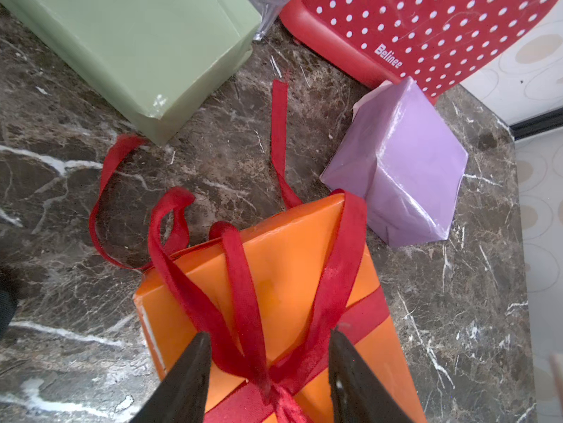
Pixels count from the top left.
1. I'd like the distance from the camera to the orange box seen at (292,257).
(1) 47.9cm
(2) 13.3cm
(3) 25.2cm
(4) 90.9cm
2
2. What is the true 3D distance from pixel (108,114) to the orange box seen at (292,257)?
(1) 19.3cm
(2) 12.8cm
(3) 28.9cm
1
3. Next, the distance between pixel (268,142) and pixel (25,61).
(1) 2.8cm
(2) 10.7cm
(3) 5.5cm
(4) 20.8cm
4
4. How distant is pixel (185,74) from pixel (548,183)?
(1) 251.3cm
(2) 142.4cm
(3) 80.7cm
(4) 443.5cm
3
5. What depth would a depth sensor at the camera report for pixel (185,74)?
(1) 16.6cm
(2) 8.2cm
1
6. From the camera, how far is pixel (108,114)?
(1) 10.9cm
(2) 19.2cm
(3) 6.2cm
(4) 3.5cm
2
